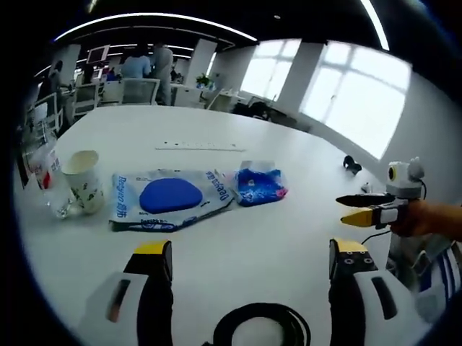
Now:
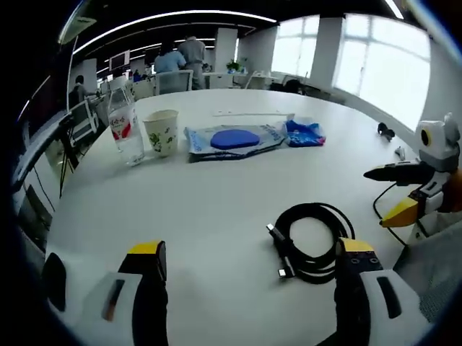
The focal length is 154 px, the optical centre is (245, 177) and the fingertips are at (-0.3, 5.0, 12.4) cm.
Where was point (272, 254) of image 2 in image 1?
out of view
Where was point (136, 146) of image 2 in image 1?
[60, 198]
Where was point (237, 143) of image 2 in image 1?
[171, 205]
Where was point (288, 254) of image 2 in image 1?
out of view
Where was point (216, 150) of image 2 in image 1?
[143, 216]
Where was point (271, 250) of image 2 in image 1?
out of view
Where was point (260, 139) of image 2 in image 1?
[202, 197]
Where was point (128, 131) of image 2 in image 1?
[49, 181]
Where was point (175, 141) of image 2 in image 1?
[100, 195]
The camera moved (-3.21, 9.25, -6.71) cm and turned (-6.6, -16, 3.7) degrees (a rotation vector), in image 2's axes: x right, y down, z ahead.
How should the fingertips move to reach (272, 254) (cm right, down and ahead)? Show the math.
In image 1: out of view, so can't triangulate
Depth ≈ 15.7 cm
Right of the camera ≈ 3.0 cm
Down from the camera ≈ 8.7 cm
From the fingertips = (right, down, depth) − fingertips = (3.0, 8.7, 15.7) − (-0.3, 5.0, 12.4) = (3.3, 3.7, 3.3) cm
Between the fingers? no
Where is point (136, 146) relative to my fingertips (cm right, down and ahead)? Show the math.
In image 1: (60, 198)
Lens distortion: too large to triangulate
Depth ≈ 23.2 cm
Right of the camera ≈ -20.7 cm
Down from the camera ≈ -5.9 cm
From the fingertips = (right, down, depth) − fingertips = (-20.7, -5.9, 23.2) − (-0.3, 5.0, 12.4) = (-20.4, -10.9, 10.8) cm
Between the fingers? no
